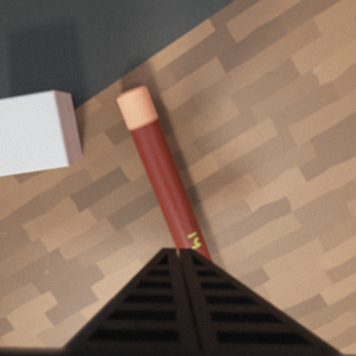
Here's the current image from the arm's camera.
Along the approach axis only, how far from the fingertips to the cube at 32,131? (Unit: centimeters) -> 3.1 centimeters
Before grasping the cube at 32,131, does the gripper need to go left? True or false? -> True
